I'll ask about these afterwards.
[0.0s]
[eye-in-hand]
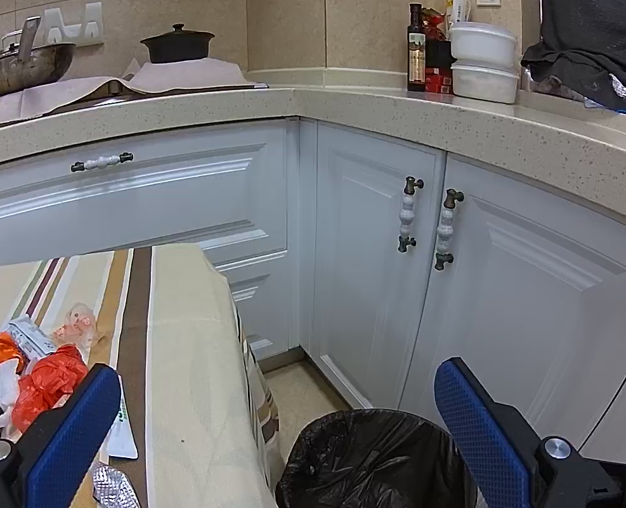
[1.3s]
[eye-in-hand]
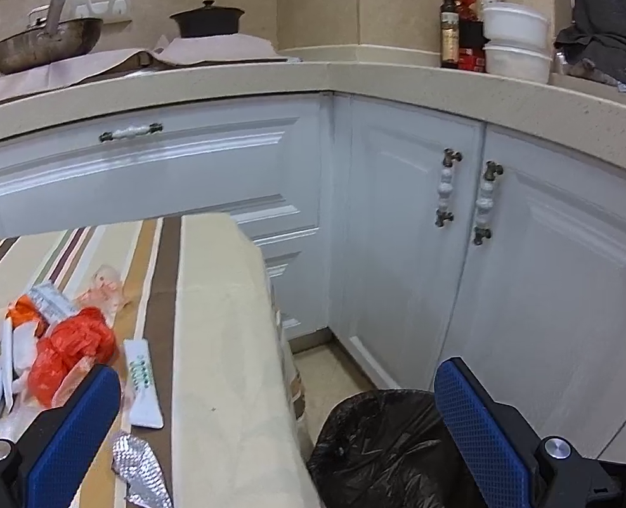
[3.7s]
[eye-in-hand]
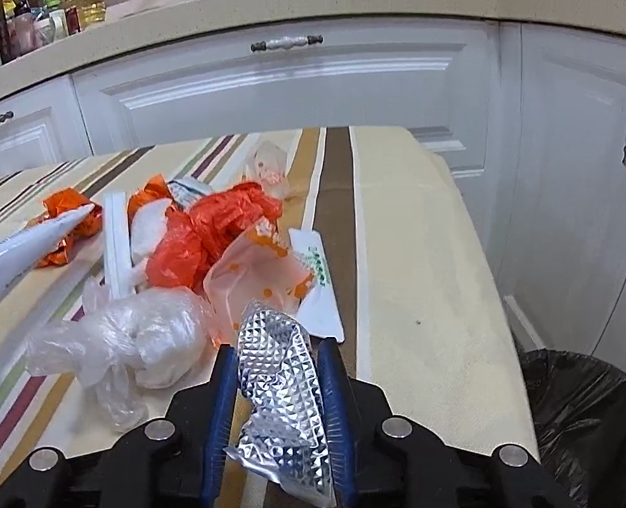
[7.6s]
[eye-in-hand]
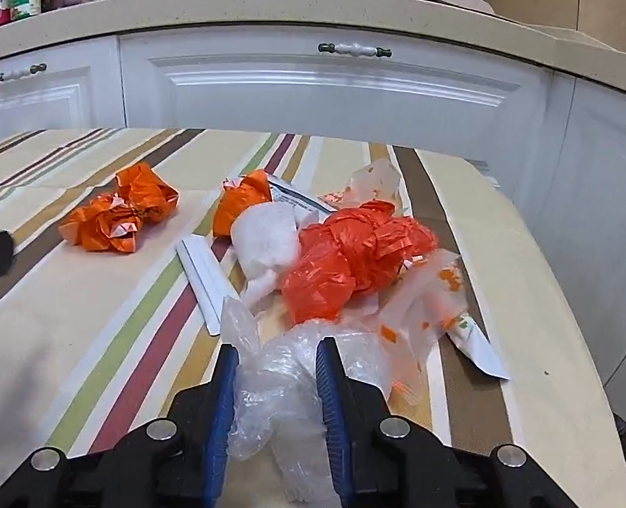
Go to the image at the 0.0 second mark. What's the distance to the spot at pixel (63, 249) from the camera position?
64.7 centimetres
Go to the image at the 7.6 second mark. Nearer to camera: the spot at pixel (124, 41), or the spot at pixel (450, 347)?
The spot at pixel (450, 347)
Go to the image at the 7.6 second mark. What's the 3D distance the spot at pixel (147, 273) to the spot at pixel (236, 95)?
46.7 centimetres
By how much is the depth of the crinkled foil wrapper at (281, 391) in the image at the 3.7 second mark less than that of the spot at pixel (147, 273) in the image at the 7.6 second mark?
11.3 centimetres
